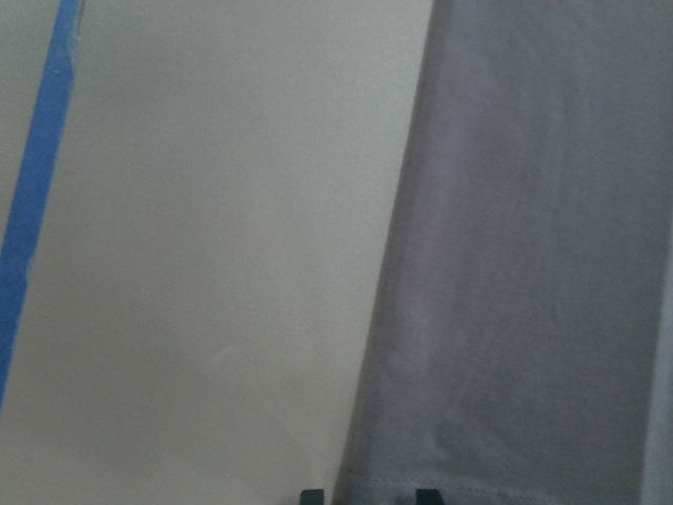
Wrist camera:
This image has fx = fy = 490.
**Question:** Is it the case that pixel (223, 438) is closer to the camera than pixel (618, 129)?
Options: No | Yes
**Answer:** Yes

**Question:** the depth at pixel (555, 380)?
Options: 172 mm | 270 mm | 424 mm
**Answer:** 172 mm

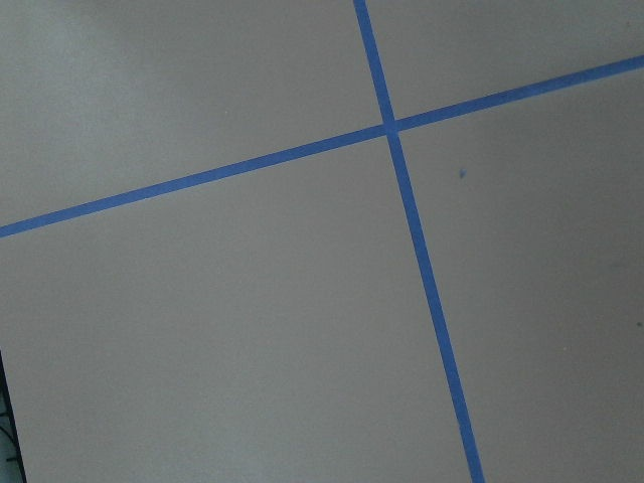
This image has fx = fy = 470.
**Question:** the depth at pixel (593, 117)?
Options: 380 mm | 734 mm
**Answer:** 380 mm

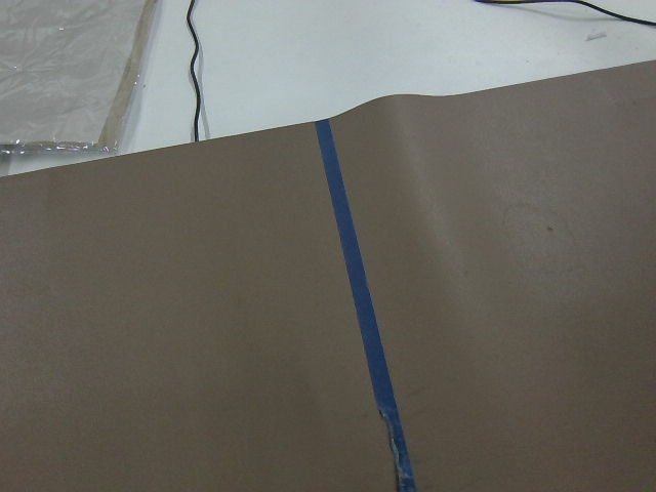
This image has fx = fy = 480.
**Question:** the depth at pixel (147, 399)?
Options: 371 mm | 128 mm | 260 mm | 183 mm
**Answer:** 260 mm

